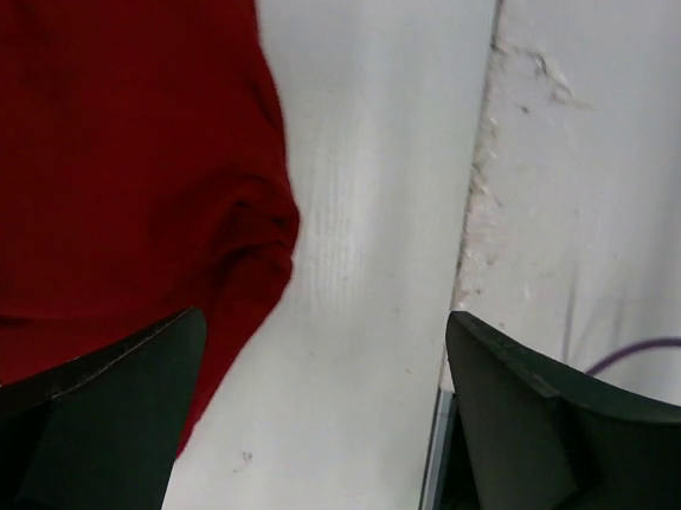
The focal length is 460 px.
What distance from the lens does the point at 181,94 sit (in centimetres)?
25.1

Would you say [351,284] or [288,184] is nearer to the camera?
[288,184]

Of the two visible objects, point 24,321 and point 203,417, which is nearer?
point 24,321

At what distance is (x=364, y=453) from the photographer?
0.336 meters

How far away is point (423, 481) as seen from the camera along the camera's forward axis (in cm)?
36.3

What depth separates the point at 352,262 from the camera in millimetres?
310

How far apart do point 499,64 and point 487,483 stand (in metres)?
0.286

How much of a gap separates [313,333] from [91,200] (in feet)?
0.507

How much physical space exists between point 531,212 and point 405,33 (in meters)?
0.155

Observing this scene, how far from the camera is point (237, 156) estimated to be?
0.833ft

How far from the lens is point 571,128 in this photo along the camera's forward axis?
0.339 m

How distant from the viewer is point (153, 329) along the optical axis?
0.123 metres

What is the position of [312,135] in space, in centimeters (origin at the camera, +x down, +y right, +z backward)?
(-7.4, -1.8, -28.9)

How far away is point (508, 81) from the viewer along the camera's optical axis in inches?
12.59

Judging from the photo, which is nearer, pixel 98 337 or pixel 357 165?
pixel 98 337

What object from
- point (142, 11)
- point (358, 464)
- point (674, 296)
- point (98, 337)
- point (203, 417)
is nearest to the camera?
point (142, 11)

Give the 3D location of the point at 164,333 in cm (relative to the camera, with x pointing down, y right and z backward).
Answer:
(2.1, -4.6, -12.1)

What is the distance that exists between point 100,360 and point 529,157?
0.315 m

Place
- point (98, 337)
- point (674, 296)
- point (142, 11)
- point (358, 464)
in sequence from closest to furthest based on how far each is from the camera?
point (142, 11)
point (98, 337)
point (358, 464)
point (674, 296)

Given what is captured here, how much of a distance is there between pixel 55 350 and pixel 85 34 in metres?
0.172

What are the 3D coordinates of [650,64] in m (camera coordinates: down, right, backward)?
(-0.144, 0.235, -0.350)

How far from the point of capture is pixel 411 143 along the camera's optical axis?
1.011 ft

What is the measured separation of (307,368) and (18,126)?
216 millimetres
